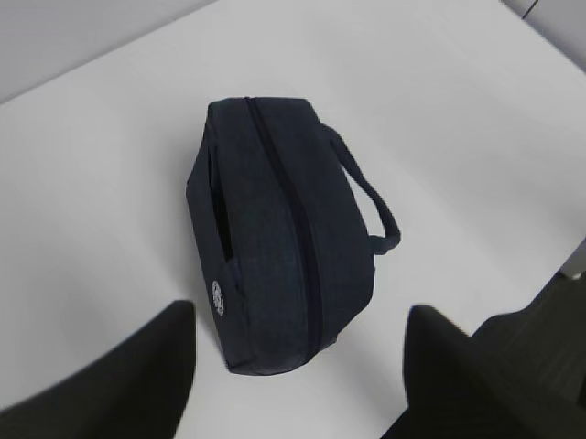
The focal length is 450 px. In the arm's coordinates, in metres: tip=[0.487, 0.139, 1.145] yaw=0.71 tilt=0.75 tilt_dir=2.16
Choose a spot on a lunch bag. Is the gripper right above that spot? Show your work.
Lunch bag: pixel (275, 238)
Where the gripper would land: (261, 365)
Gap right in the image ≈ 0.004 m
Gap up in the image ≈ 0.083 m
Image right, in the arm's axes = (cos(yaw), sin(yaw)) = (cos(0.71), sin(0.71)) = (0.758, 0.652)
Image up, in the arm's axes = (-sin(yaw), cos(yaw)) = (-0.652, 0.758)
Move = gap right × image right + gap up × image up = 0.004 × (0.758, 0.652) + 0.083 × (-0.652, 0.758) = (-0.051, 0.066) m
New position = tip + move = (0.487, 0.139) + (-0.051, 0.066) = (0.436, 0.205) m
Length of the move = √((-0.051)² + 0.066²) = 0.083 m
Lined up (within 0.02 m)? 0.083 ≥ 0.02, so no
